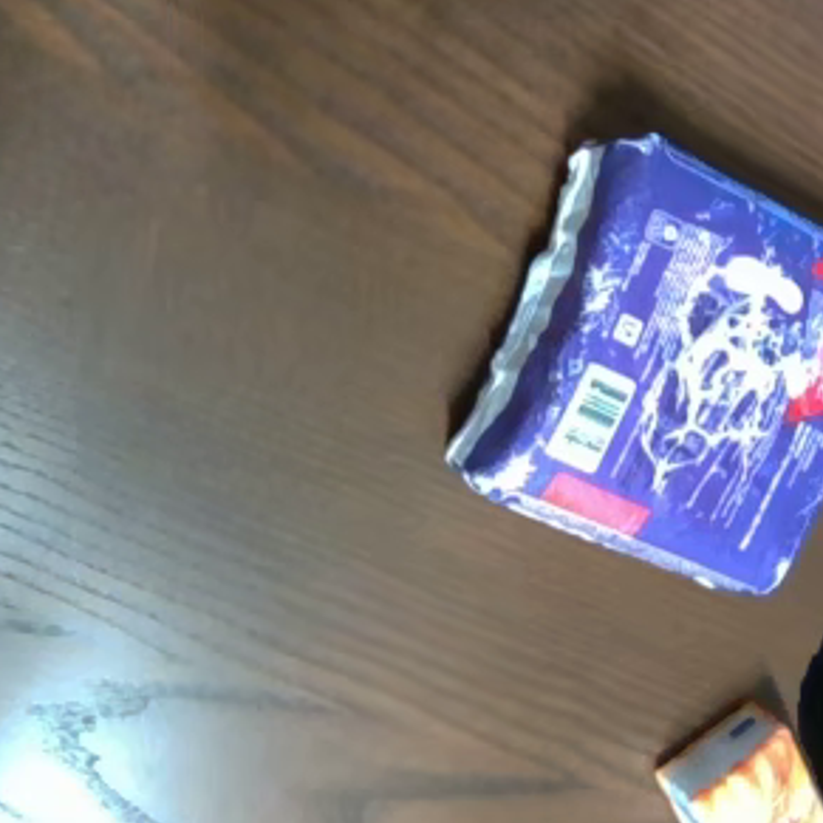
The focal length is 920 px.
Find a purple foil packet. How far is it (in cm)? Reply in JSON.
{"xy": [708, 318], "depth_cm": 30.0}
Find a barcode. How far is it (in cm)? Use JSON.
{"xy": [589, 422], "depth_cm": 29.6}
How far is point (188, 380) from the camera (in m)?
0.320
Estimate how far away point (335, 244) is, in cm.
32.5
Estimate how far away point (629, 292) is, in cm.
29.3
